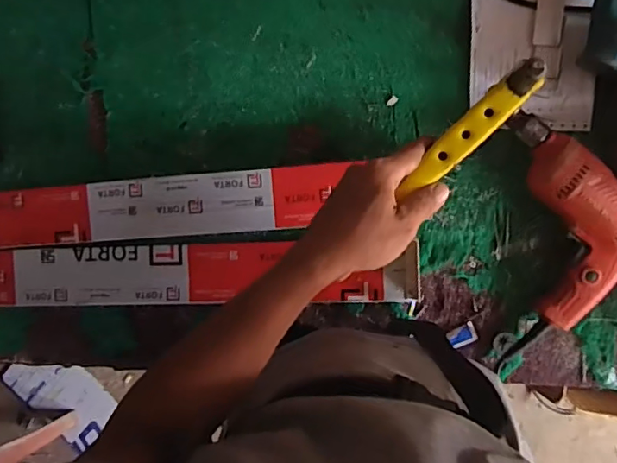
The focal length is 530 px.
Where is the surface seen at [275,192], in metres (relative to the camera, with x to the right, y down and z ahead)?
(-0.041, -0.049, 0.654)

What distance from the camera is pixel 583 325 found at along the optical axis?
2.189ft

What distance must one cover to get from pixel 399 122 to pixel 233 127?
0.213 m

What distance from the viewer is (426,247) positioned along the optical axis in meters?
0.673

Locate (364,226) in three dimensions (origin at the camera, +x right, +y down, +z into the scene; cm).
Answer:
(4.1, -0.4, 39.5)

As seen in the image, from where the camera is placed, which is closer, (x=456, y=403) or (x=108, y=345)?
(x=456, y=403)

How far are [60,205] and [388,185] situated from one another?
0.465 metres

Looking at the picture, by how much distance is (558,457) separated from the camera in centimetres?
131.5

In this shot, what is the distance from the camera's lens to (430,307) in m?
0.682

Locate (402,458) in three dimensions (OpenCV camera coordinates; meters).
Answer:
(0.054, 0.130, 0.306)

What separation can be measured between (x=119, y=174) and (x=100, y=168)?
3.2 cm

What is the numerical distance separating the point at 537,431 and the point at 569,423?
3.00 inches

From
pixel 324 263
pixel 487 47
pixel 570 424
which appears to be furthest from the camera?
pixel 570 424

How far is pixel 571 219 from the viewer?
610 mm

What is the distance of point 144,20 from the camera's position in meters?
0.688

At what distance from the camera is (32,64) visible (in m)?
0.671

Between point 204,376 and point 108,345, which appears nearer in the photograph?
point 204,376

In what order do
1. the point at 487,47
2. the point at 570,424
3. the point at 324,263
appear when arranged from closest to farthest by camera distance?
the point at 324,263 < the point at 487,47 < the point at 570,424

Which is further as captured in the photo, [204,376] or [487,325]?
[487,325]

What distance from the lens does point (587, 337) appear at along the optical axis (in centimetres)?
66.4

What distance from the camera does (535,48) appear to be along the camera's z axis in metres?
0.643

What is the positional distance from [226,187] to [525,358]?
1.416 feet
